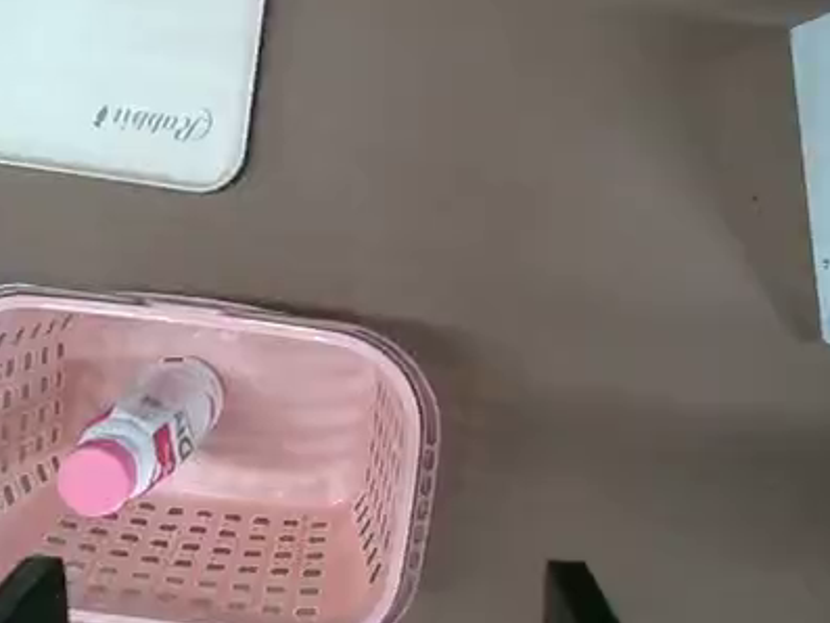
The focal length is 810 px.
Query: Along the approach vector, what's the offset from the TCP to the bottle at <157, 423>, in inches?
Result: 12 in.
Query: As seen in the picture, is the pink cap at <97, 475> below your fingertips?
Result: No.
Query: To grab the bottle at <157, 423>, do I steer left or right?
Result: Left.
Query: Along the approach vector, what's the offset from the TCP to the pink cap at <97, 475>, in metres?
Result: 0.26 m.
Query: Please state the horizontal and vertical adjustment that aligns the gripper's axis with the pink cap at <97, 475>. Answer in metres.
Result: 0.13 m to the left / 0.07 m down.
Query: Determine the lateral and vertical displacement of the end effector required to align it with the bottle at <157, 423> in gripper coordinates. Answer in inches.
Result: 4 in to the left / 2 in down.
